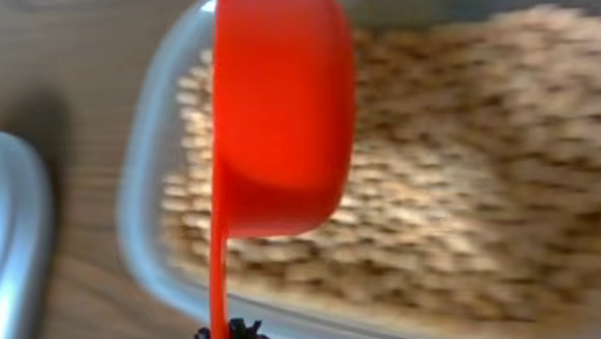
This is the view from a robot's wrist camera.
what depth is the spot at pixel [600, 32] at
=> 14.5 centimetres
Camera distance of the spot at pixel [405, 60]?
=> 17.4 centimetres
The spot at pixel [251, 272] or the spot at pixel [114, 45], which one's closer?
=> The spot at pixel [251, 272]
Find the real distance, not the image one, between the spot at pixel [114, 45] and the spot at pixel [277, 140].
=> 27.3 centimetres
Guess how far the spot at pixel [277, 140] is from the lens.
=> 9.9 centimetres
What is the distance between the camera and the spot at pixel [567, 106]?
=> 14.9 centimetres
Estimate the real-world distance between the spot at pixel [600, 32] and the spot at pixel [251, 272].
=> 11.4 centimetres
